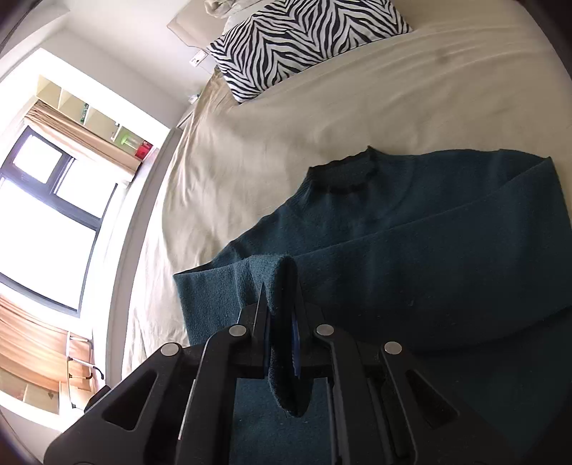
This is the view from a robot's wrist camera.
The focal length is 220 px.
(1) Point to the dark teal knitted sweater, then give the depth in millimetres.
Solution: (429,250), 166 millimetres
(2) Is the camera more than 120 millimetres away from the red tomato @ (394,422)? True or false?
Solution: No red tomato in view, so I can't say.
